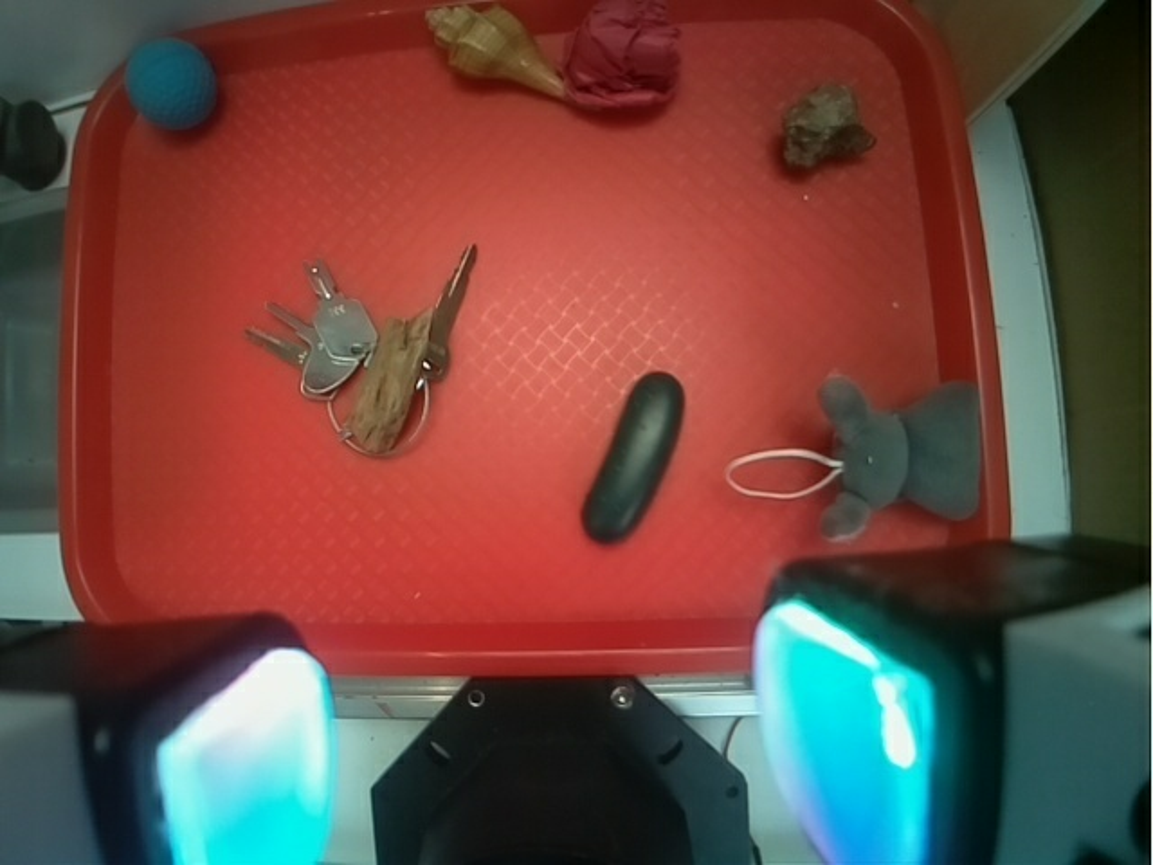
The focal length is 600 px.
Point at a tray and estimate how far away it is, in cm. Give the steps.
Position in the image: (543, 577)
Edges: (530, 96), (535, 669)
Size in the image = sqrt((535 - 530)^2 + (669 - 96)^2) = 573 px
Physical size: about 24.7 cm
Depth = focal length * physical size / size in the image = 600 * 24.7 / 573 = 25.9 cm
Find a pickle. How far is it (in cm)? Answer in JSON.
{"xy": [635, 458], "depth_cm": 23.6}
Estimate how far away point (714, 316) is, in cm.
25.2
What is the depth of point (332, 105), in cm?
26.8
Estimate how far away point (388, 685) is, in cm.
24.7
